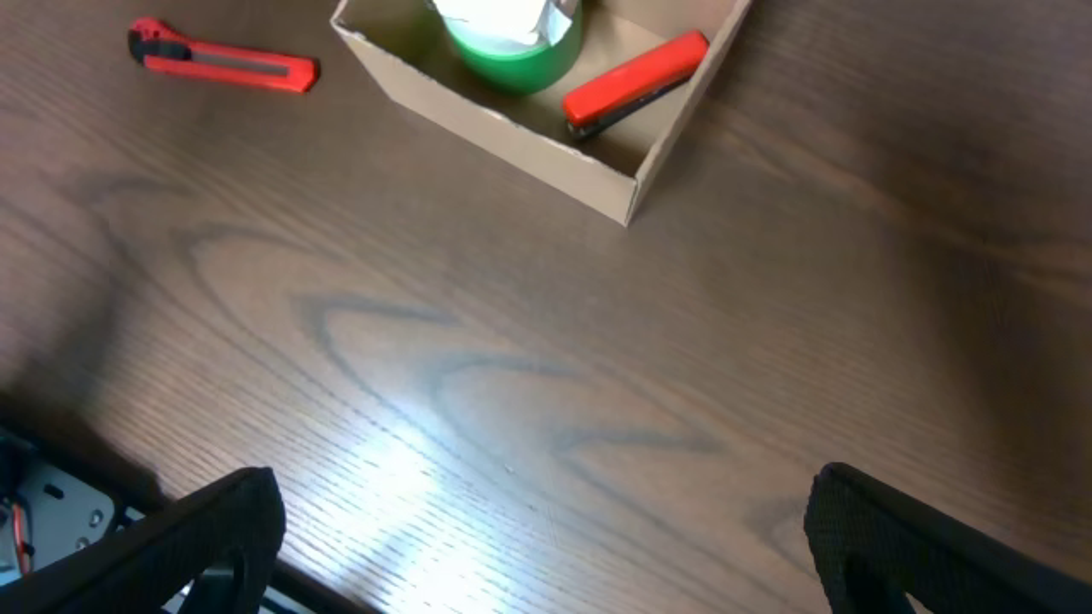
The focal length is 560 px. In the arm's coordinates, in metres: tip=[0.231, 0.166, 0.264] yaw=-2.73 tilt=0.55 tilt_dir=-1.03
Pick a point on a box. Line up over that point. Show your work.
Box: pixel (601, 169)
Going straight down, the gripper lands at: (575, 404)
Offset right in the image ≈ 0.015 m
Offset up in the image ≈ 0.122 m
Image right, in the arm's axes = (cos(yaw), sin(yaw)) = (cos(-2.73), sin(-2.73)) = (-0.916, -0.400)
Image up, in the arm's axes = (-sin(yaw), cos(yaw)) = (0.400, -0.916)
Move = offset right × image right + offset up × image up = 0.015 × (-0.916, -0.400) + 0.122 × (0.400, -0.916) = (0.035, -0.118) m
Target = tip + move = (0.231, 0.166) + (0.035, -0.118) = (0.266, 0.048) m
Distance to move = √(0.035² + (-0.118)²) = 0.123 m
Lined up already (within 0.02 m)? 0.123 ≥ 0.02, so no
